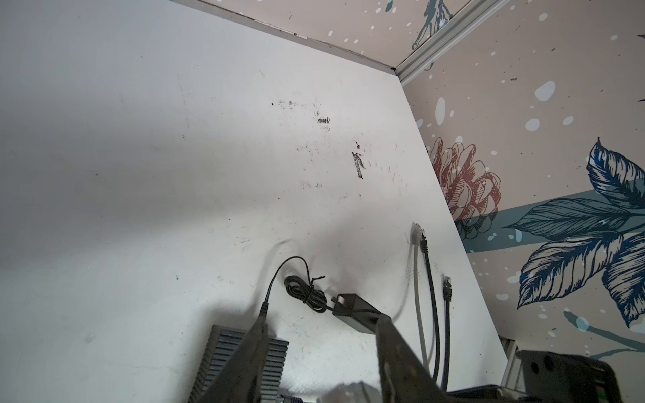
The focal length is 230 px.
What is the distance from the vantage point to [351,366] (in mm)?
276

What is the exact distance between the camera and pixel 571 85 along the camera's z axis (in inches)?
17.04

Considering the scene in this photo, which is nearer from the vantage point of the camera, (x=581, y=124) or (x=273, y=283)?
(x=273, y=283)

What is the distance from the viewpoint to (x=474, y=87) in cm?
55.0

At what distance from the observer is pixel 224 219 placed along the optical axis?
237mm

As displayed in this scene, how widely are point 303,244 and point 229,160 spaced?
5.09 inches

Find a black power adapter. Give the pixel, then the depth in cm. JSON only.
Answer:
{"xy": [356, 312], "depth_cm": 25.6}

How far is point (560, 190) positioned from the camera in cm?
46.7

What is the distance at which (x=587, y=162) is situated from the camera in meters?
0.433

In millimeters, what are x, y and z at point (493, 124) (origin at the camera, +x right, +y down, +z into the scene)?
(407, -158, 534)

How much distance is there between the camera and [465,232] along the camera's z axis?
617mm

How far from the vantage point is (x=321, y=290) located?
0.905 feet

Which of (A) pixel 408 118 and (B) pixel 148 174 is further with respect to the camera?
(A) pixel 408 118

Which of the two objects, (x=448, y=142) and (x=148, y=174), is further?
(x=448, y=142)

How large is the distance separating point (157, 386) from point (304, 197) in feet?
0.711

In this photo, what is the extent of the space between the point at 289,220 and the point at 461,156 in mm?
528

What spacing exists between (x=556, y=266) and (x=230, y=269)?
66.0 cm

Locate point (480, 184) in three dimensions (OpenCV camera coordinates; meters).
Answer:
(0.404, -0.027, 0.572)
